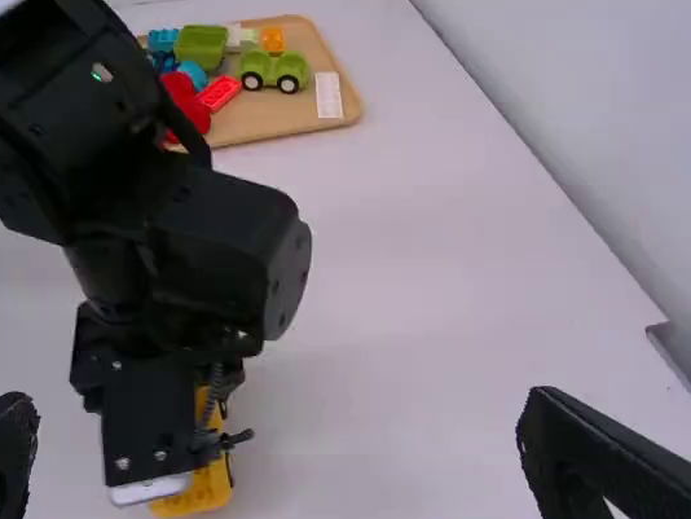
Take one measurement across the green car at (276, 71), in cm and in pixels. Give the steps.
Actual size ~ 9.0 cm
Edges: (241, 68), (309, 74)
Apparent size = sqrt((309 - 241)**2 + (74 - 68)**2) = 68 px
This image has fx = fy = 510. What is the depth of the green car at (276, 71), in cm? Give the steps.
Depth = focal length * actual size / apparent size = 510 * 9.0 / 68 = 67.5 cm
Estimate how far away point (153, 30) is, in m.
0.734
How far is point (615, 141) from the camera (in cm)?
52.2
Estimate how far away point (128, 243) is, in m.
0.225
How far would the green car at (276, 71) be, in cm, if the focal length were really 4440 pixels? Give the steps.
Depth = focal length * actual size / apparent size = 4440 * 9.0 / 68 = 587.6 cm
